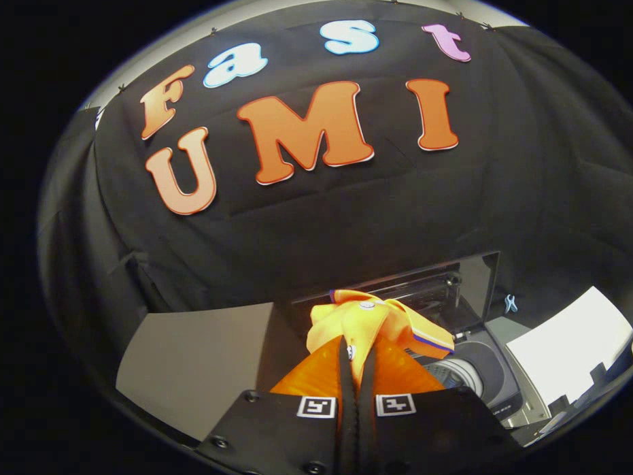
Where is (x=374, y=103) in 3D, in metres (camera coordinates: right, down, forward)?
(0.154, -0.479, 0.534)

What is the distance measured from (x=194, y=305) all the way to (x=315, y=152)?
0.963 meters

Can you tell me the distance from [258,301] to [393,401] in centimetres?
92.5

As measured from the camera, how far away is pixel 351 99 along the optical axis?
0.530 metres

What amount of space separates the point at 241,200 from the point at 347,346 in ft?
2.197

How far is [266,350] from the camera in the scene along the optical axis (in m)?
0.282

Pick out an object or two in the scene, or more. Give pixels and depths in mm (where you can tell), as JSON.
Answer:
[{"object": "orange cloth", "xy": [372, 324]}, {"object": "washing machine", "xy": [484, 375], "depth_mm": 285}]

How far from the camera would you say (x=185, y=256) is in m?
0.798

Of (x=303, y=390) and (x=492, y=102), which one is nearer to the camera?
(x=303, y=390)

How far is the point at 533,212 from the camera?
662mm

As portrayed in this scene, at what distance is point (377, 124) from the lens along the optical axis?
570mm

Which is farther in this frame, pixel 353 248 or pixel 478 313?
pixel 353 248

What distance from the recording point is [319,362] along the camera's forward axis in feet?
0.327

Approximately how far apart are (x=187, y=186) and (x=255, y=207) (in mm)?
288

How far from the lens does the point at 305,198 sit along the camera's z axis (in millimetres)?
688

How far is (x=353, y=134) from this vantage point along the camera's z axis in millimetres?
588

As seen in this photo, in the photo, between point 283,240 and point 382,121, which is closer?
point 382,121

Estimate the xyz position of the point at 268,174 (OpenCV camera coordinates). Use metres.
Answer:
(-0.155, -0.223, 0.649)
